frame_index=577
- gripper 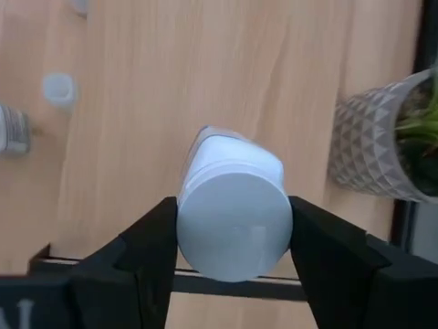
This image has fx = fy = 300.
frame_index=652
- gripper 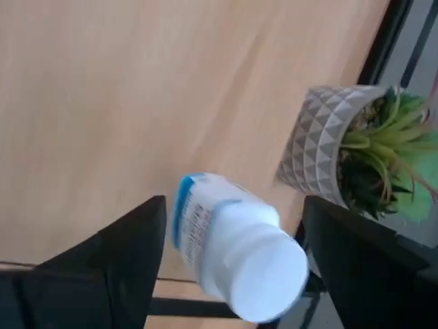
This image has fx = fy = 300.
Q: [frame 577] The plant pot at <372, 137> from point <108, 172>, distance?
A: 24.9 cm
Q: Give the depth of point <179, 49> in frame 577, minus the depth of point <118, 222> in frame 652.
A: 13.3 cm
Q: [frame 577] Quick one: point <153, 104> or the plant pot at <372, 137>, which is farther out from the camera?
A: the plant pot at <372, 137>
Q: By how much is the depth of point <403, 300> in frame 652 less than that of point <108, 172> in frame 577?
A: 14.5 cm
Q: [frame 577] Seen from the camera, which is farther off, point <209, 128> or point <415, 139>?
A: point <415, 139>
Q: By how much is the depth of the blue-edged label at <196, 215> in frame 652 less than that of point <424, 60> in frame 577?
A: 27.9 cm
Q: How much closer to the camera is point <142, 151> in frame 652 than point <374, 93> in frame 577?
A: 15.6 cm
